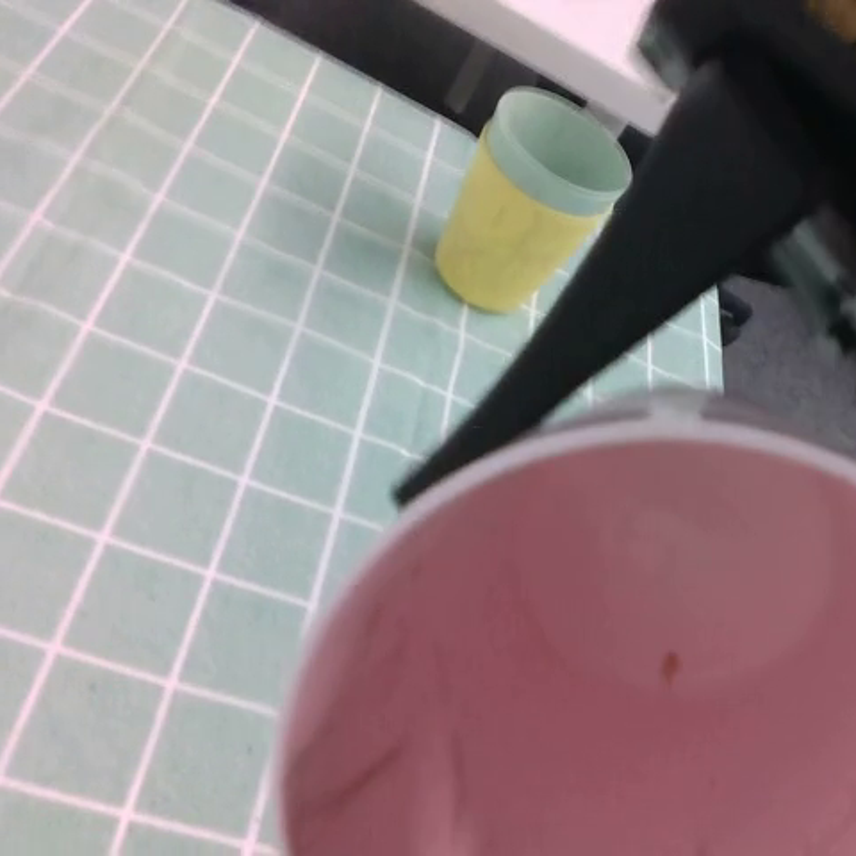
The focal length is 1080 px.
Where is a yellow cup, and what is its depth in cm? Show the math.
Pixel: (525, 200)
Endpoints: (463, 301), (583, 111)
Size in the image = sqrt((583 - 463)**2 + (301 - 111)**2) = 225 px
Actual size ~ 11.8 cm
Depth = focal length * actual size / size in the image = 1080 * 11.8 / 225 = 56.6 cm
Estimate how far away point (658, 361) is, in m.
0.65
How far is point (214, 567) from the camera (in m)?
0.41
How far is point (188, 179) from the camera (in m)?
0.54
